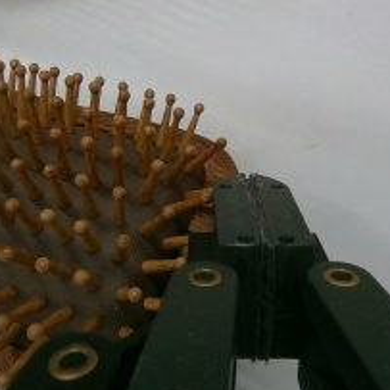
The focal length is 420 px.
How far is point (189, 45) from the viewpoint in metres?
0.175

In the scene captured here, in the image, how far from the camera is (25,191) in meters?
0.109

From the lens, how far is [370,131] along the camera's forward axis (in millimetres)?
148

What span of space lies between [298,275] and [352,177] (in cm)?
7.3

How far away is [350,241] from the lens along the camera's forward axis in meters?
0.126

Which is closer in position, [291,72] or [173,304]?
[173,304]

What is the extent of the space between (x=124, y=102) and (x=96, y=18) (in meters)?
0.099

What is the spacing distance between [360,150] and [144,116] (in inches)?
3.09

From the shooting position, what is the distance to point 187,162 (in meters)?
0.114

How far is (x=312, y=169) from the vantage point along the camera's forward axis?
140 millimetres

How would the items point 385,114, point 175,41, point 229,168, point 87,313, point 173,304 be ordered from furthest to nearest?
point 175,41, point 385,114, point 229,168, point 87,313, point 173,304

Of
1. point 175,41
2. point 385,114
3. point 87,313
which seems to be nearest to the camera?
point 87,313

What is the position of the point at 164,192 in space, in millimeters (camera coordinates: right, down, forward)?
(-8, -1, 113)

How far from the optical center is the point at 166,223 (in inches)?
4.00

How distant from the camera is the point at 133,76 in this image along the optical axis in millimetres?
165

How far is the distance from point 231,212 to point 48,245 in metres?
0.044

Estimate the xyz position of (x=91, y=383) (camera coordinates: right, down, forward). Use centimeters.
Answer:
(-1.3, 2.3, 5.2)

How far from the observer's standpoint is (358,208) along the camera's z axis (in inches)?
5.19

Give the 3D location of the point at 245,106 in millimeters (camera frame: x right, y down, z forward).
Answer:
(19, -33, 155)

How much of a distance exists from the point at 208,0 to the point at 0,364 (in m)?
0.169

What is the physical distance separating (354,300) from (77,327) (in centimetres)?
5.7

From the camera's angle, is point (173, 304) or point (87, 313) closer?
point (173, 304)

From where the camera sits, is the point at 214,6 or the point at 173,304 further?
the point at 214,6
